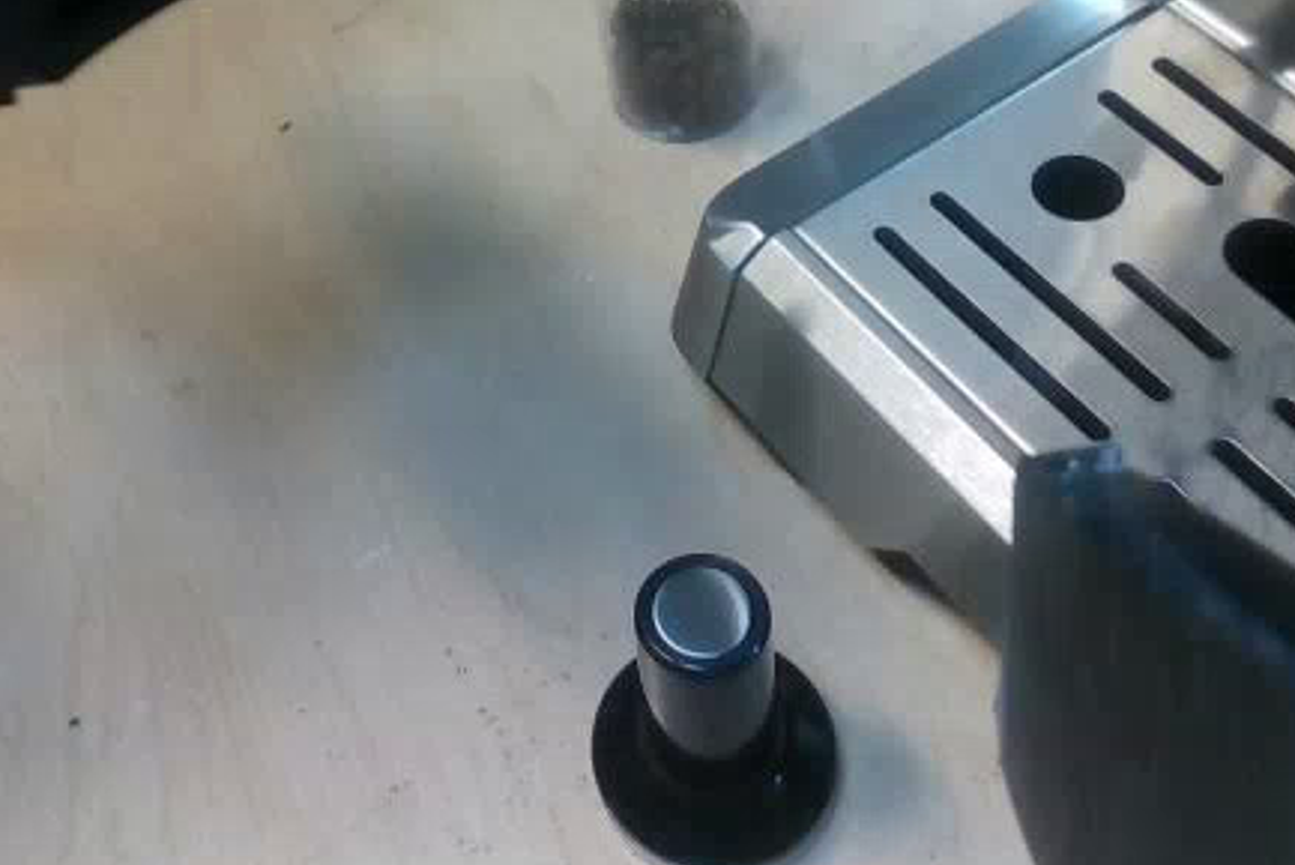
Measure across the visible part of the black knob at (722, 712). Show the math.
Real size ≈ 4.8 cm
Edge pixels: (596, 781), (799, 671)
Apparent size = sqrt((799 - 596)^2 + (781 - 671)^2) = 231 px
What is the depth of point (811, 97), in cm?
50.2
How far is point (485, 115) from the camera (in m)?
0.52
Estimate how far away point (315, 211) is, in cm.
50.4
